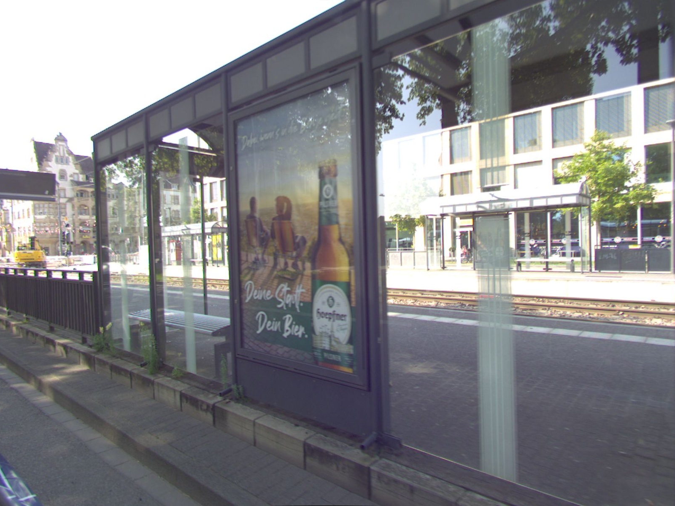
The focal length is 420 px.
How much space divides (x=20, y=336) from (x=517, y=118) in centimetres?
821

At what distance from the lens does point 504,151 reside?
6.37 ft

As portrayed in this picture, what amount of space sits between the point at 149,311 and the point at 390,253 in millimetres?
6960

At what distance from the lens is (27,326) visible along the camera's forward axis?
7017mm

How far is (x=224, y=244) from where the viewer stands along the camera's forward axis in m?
3.21

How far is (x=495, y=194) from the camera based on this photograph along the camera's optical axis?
2.00 meters

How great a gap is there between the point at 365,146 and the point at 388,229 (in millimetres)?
489

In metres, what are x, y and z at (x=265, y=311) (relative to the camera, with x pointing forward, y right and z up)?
(7.23, -1.23, -0.98)

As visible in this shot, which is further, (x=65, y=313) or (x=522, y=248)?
(x=65, y=313)

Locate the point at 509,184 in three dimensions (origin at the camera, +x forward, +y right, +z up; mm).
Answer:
(1940, 784, 303)

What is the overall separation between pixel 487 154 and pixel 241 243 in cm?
189

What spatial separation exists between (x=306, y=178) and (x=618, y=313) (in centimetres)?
843

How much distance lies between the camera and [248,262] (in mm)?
3152

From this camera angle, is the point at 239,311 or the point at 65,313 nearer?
the point at 65,313

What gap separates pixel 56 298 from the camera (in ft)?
19.9

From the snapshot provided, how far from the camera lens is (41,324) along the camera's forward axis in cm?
710

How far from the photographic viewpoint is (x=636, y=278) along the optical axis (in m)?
11.0

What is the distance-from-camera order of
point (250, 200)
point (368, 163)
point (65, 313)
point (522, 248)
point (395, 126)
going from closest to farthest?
1. point (522, 248)
2. point (395, 126)
3. point (368, 163)
4. point (250, 200)
5. point (65, 313)

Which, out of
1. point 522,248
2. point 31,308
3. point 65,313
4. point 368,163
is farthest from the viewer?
point 31,308

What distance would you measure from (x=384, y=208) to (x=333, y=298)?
1068 cm

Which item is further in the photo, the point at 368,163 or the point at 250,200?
the point at 250,200

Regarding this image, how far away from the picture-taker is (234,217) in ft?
10.5

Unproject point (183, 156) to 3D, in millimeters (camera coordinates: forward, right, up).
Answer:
(3735, -1381, 844)
